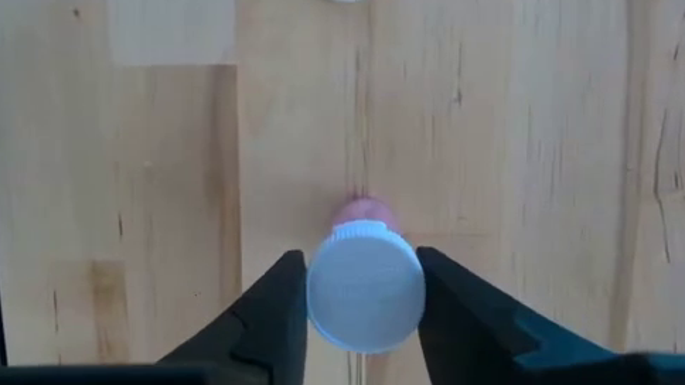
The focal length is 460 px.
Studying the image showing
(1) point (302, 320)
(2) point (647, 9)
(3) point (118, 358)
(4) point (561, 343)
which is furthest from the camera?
(3) point (118, 358)

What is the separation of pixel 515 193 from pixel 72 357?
0.17m

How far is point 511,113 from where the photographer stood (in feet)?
0.49

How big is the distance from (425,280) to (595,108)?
0.10m

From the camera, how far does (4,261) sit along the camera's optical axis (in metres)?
0.16

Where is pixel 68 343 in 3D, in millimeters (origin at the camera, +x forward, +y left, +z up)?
(168, 104, -57)

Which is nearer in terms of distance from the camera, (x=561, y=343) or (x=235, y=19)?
(x=561, y=343)

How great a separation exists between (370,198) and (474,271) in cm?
4.3

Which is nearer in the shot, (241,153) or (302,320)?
(302,320)

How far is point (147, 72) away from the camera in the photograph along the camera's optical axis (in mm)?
151

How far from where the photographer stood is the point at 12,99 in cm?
15.4

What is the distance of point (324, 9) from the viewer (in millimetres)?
146

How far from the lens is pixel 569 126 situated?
150mm

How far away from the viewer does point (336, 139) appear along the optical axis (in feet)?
0.50

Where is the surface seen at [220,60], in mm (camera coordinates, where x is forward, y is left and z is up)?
(150, 41, 44)

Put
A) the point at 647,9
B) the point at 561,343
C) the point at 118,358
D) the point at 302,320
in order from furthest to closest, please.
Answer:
the point at 118,358, the point at 647,9, the point at 302,320, the point at 561,343

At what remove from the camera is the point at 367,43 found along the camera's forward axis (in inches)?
5.81

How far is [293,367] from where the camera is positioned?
0.257ft

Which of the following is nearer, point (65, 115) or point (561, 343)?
point (561, 343)

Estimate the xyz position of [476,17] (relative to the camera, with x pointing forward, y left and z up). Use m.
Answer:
(0.145, -0.042, 0.055)

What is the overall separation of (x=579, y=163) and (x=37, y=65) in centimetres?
18.5

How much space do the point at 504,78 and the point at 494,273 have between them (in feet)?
0.21

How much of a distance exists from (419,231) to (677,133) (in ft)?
0.28
